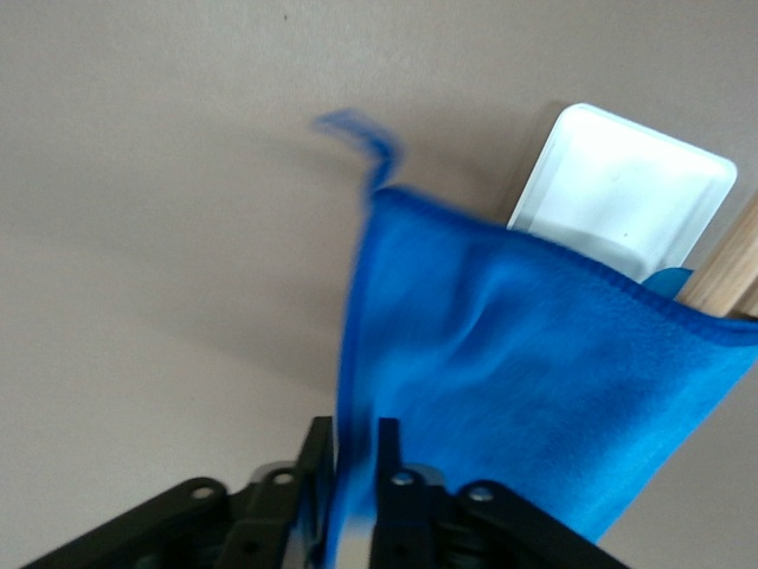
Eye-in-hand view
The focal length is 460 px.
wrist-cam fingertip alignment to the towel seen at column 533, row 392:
right: 0.080m / up: 0.010m
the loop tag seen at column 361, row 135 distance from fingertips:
0.186m
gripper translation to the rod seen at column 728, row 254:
right: 0.156m / up: 0.074m / forward: 0.034m
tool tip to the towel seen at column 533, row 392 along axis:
0.049m
